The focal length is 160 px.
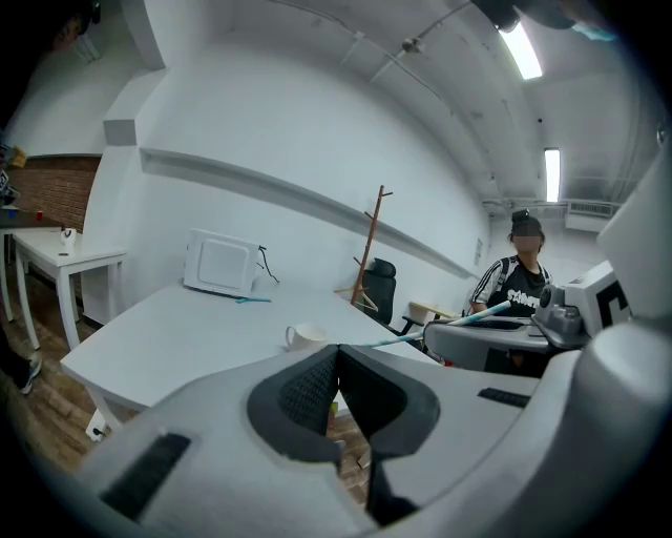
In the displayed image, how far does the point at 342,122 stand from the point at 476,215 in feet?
10.15

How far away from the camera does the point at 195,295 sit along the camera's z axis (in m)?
0.49

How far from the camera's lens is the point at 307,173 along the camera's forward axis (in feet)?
3.56

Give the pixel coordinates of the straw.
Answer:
[487,313]

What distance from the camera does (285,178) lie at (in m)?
1.02

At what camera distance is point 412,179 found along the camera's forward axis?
1.57 meters

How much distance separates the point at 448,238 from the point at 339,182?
1849mm

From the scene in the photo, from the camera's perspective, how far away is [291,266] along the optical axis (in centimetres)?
128.3

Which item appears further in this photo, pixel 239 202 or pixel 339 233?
pixel 339 233

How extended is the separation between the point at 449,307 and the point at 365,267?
2.23m

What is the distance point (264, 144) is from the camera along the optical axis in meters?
0.91

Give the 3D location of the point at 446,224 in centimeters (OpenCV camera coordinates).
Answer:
(158.6, -63.4, 197.9)

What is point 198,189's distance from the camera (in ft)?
2.90

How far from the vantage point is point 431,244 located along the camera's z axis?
1.84 m

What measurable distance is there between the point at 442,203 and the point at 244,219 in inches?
93.58

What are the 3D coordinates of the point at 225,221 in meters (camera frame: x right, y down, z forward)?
(-0.829, -0.350, 1.012)

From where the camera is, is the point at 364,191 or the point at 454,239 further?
the point at 454,239

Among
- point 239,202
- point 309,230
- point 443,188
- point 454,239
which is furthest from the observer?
point 454,239
